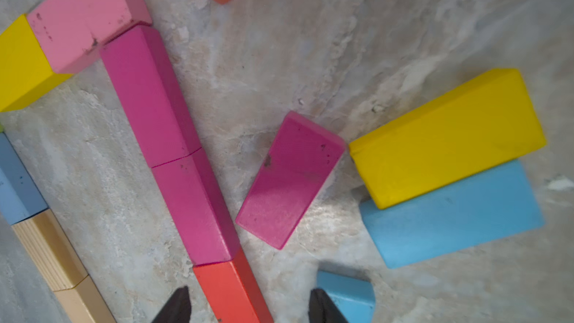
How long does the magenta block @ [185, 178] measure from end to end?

0.059 m

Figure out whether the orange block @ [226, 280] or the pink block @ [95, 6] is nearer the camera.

the pink block

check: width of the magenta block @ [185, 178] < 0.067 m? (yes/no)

yes

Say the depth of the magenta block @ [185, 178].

0.130 m

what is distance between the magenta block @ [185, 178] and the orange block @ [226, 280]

0.062 m

